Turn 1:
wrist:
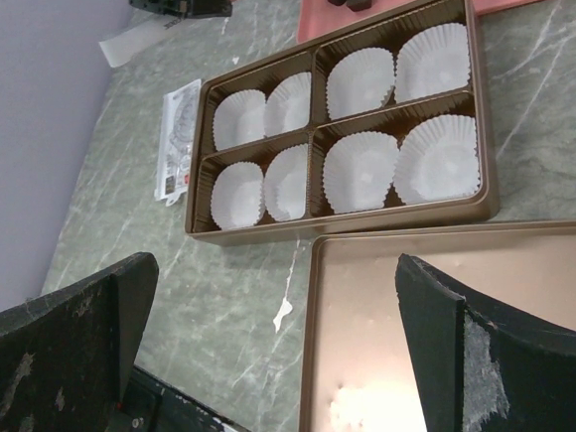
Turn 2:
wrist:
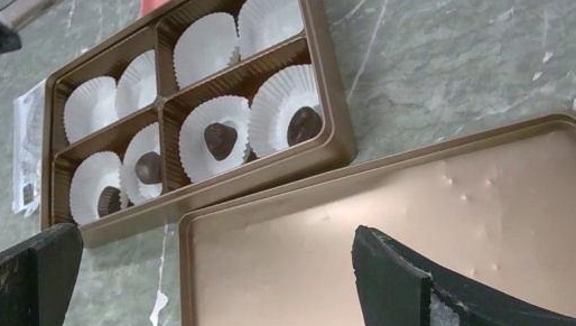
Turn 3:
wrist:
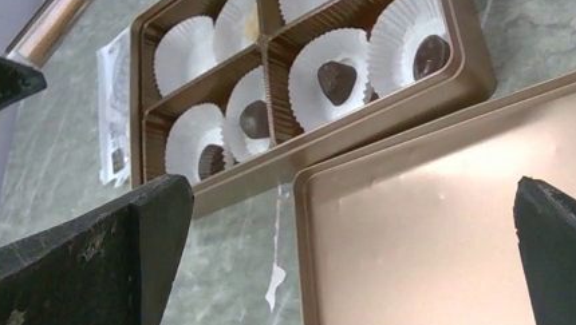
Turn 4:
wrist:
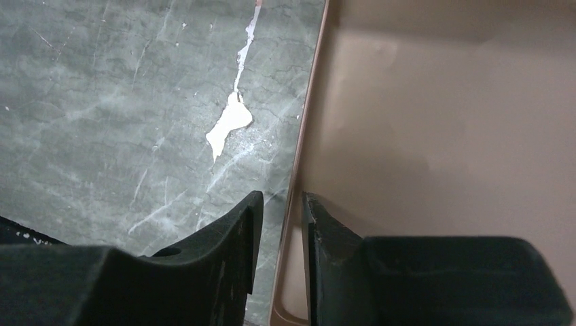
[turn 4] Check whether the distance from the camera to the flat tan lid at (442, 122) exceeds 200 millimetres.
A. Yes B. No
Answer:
B
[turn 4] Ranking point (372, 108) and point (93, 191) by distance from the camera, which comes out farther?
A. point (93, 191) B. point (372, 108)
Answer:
A
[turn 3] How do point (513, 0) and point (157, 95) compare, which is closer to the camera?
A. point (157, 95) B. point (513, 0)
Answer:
B
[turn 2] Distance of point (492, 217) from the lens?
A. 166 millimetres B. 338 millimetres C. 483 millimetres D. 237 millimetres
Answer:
B
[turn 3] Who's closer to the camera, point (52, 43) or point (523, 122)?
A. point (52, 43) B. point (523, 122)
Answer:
B
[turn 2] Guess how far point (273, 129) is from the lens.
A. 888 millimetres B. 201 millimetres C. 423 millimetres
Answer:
C
